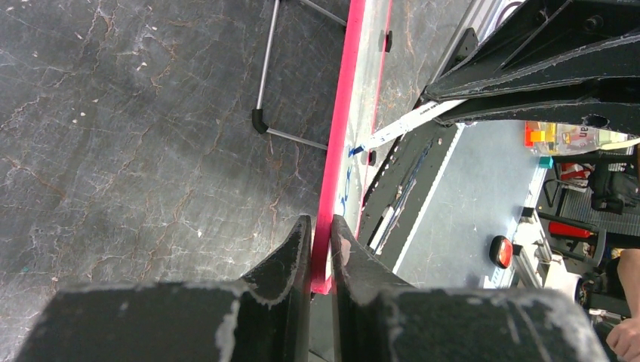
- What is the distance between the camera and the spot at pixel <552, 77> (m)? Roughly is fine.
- Approx. 0.15 metres.
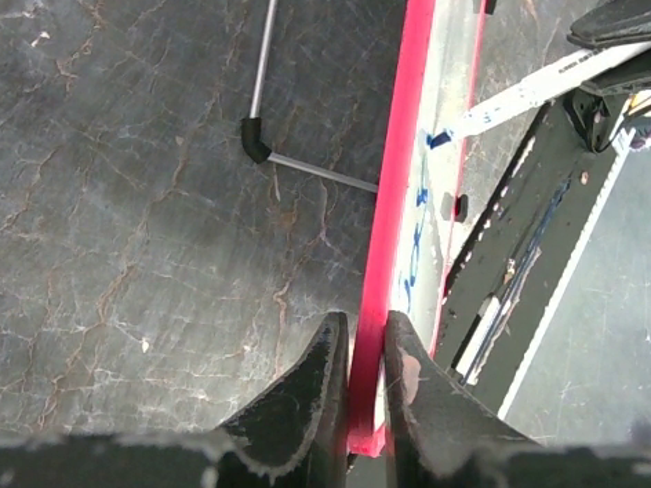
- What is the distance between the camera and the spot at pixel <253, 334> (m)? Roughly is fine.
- Approx. 0.34 metres.
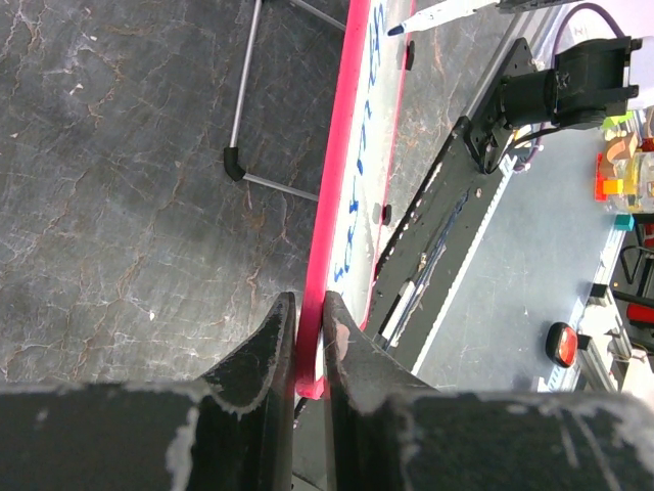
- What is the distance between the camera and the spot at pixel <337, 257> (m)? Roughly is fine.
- Approx. 0.14 metres.
